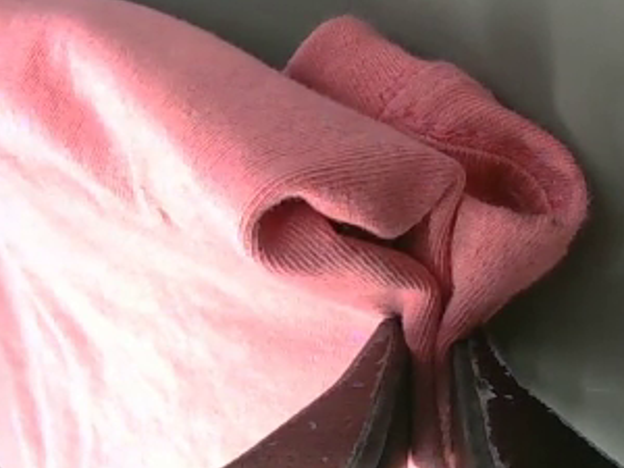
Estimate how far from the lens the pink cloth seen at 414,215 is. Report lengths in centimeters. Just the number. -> 12.1
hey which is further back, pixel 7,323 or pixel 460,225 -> pixel 7,323
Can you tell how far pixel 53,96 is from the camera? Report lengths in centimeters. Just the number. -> 17.6
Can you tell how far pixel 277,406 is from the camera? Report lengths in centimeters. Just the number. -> 17.3
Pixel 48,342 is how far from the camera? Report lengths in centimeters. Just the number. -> 24.8
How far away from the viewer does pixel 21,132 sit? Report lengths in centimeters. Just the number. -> 18.5
